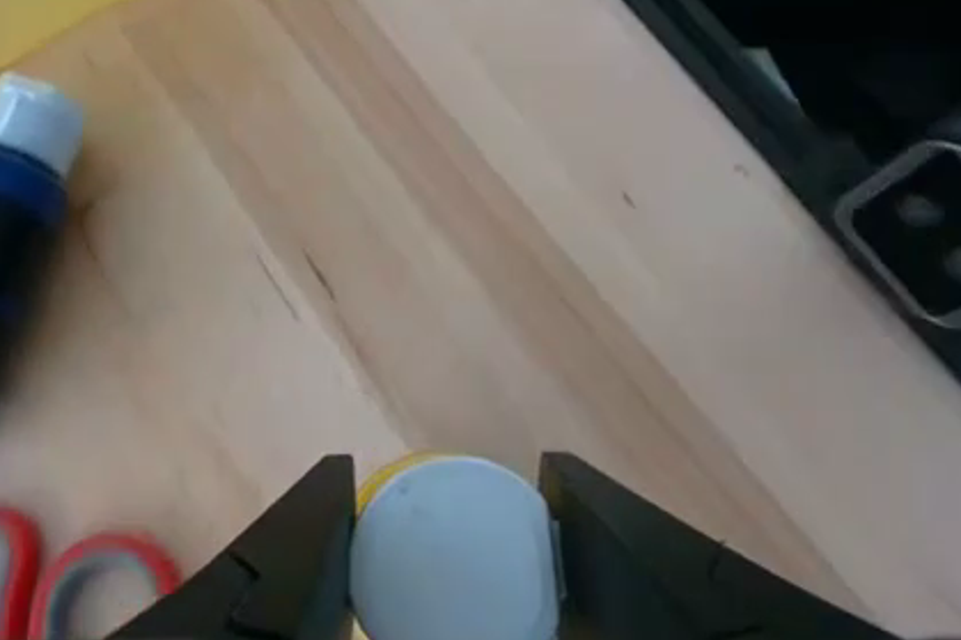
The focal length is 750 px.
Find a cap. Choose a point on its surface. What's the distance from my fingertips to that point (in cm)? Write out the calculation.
Where the fingertips would meet: pixel (451, 483), depth ≈ 11.0 cm
Cap: pixel (33, 120), depth ≈ 20.5 cm
Forward = object depth − fingertip depth = 20.5 − 11.0 = 9.5 cm
Right of the fingertips ≈ -10.7 cm
Down from the fingertips ≈ -8.4 cm
Total distance = √(forward² + right² + down²) = √(9.5² + (-10.7)² + (-8.4)²) = 16.6 cm
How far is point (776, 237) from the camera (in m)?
0.221
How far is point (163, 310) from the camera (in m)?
0.219
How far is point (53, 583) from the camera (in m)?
0.194
